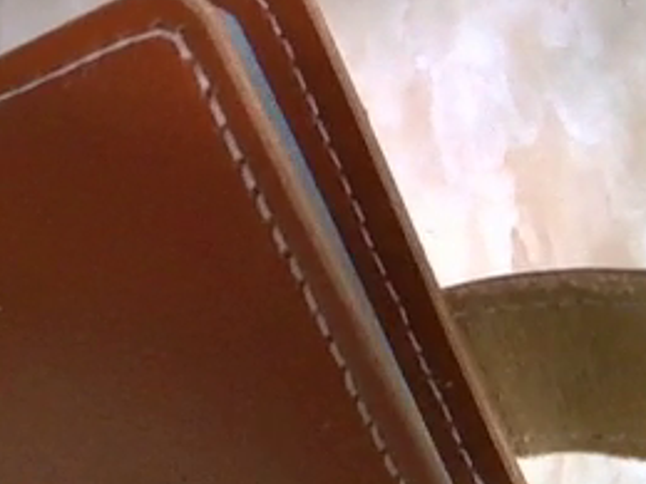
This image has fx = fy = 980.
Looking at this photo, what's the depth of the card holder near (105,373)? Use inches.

3.5

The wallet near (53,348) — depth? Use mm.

90

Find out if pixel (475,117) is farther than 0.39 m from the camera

No

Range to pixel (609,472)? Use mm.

260

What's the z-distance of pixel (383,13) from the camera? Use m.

0.211

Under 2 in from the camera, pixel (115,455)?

No

